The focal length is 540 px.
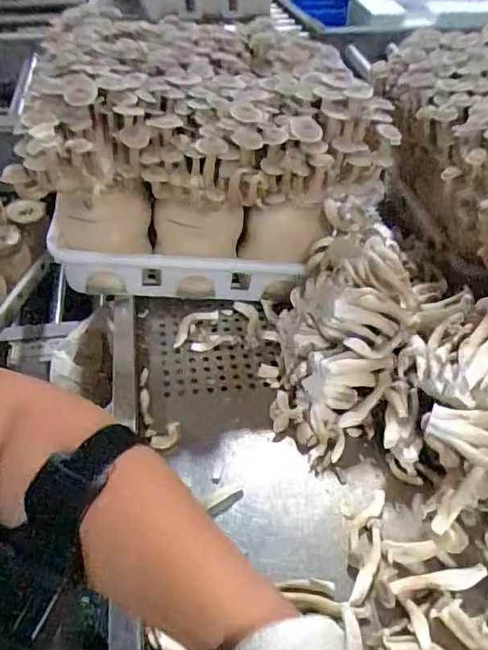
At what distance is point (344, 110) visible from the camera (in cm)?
74.8

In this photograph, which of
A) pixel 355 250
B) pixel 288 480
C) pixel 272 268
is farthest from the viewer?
pixel 272 268

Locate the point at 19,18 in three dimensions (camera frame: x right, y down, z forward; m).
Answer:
(-0.971, -1.326, 2.342)

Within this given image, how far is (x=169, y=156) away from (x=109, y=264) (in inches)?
8.08

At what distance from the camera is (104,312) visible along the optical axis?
4.867ft

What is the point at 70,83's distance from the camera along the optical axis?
693mm

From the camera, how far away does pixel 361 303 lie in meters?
0.702

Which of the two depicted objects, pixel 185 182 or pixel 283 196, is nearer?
pixel 185 182

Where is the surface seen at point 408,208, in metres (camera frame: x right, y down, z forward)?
(0.326, -0.231, 1.075)

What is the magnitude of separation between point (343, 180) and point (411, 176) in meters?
0.298

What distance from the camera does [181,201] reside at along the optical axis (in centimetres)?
75.8

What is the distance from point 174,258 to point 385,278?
12.42 inches

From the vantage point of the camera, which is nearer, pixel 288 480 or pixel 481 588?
pixel 481 588

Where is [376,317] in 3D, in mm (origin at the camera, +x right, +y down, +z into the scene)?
(173, -9, 709)

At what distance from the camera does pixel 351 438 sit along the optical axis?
0.725 meters

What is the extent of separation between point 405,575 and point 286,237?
53.1 cm

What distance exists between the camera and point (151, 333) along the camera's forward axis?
0.864m

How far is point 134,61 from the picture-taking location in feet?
2.676

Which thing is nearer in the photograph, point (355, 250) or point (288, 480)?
point (288, 480)

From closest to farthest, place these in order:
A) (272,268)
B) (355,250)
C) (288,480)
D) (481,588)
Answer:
(481,588) → (288,480) → (355,250) → (272,268)

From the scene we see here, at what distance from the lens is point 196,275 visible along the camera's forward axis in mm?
861

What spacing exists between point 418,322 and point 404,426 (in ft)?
0.466

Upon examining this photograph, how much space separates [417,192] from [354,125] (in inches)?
12.25
